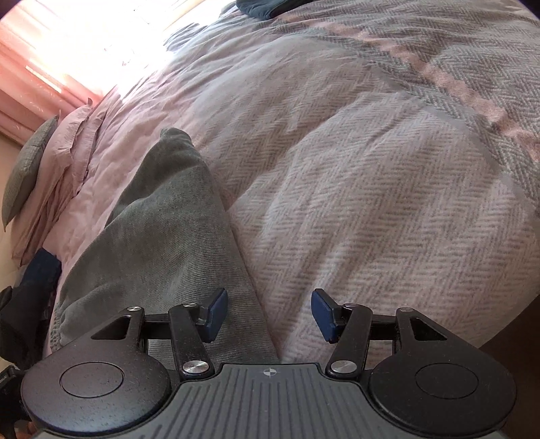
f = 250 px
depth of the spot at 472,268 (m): 0.119
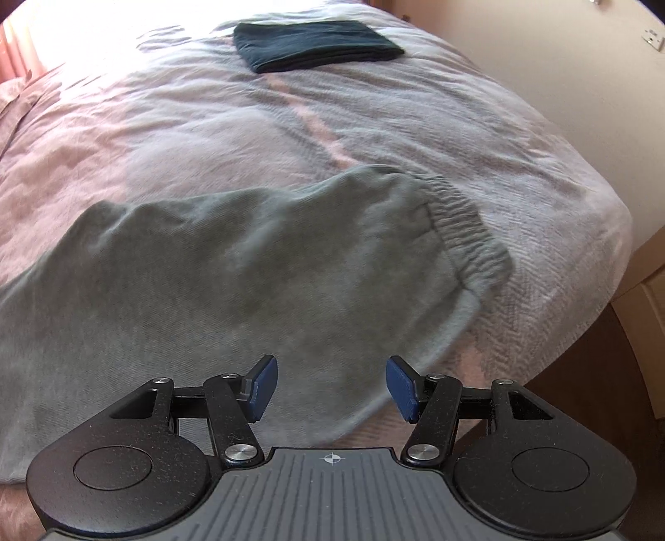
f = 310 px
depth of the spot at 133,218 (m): 0.229
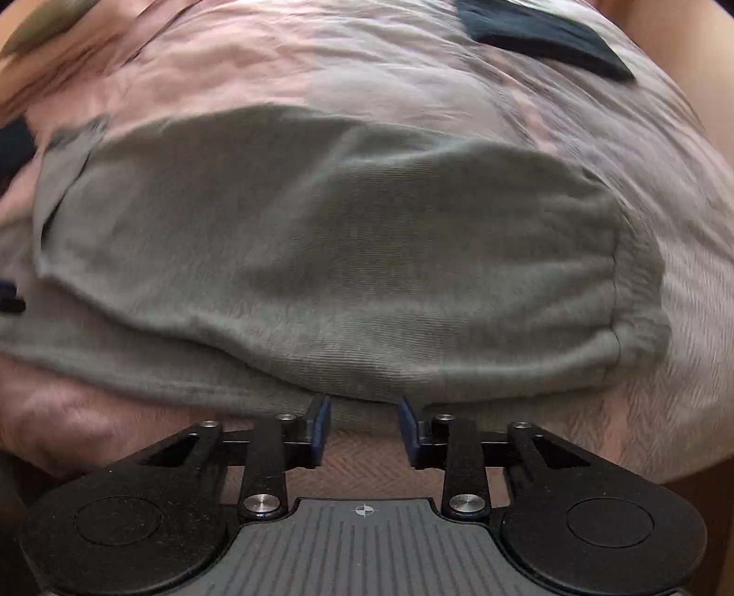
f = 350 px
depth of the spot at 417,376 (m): 0.185
